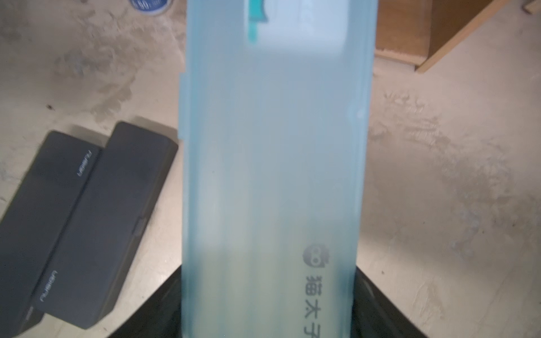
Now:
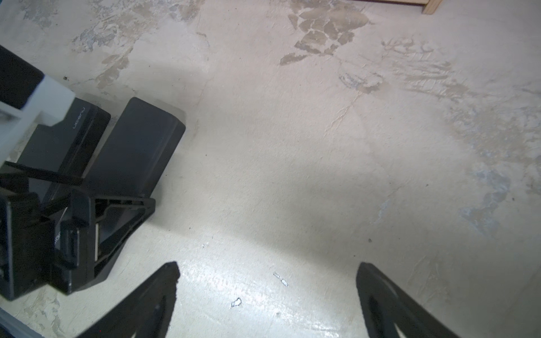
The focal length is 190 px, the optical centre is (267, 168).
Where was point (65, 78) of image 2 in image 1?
[49, 107]
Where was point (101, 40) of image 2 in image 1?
[93, 65]
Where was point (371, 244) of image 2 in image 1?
[383, 276]
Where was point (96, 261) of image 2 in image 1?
moved
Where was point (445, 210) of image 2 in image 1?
[437, 244]
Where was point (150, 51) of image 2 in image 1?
[156, 83]
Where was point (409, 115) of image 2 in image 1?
[408, 162]
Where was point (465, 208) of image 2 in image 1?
[451, 241]
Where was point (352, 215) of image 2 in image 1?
[367, 251]
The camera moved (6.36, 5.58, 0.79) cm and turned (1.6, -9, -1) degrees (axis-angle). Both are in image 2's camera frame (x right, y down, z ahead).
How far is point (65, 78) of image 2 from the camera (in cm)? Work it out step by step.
Match in image 1: (49, 107)
Lens distortion: small, but non-square pixels can throw off triangulation
Depth ≈ 29.3 cm
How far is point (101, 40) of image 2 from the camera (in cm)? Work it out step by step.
Match in image 1: (93, 65)
Lens distortion: small, but non-square pixels can throw off triangulation
Depth ≈ 29.8 cm
